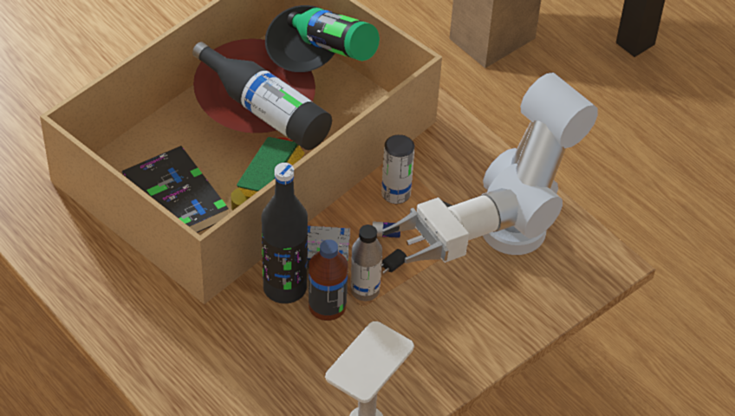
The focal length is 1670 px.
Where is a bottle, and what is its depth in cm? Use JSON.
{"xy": [336, 33], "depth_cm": 296.2}
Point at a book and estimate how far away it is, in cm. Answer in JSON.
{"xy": [179, 188], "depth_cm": 296.3}
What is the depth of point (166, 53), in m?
3.04
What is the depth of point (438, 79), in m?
3.04
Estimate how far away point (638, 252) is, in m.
4.01
